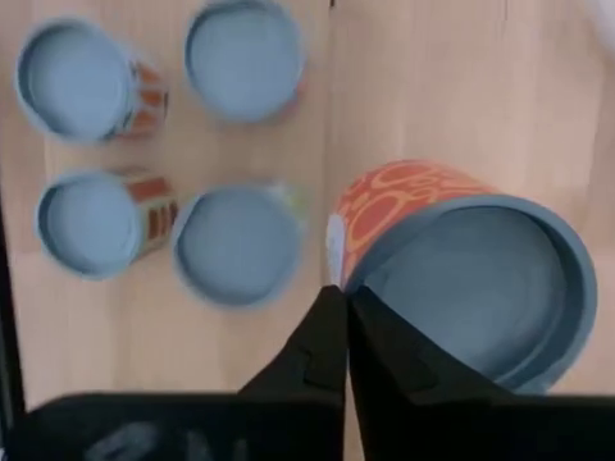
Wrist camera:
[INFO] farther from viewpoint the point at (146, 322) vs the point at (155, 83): the point at (146, 322)
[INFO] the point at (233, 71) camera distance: 223 mm
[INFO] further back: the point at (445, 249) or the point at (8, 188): the point at (8, 188)
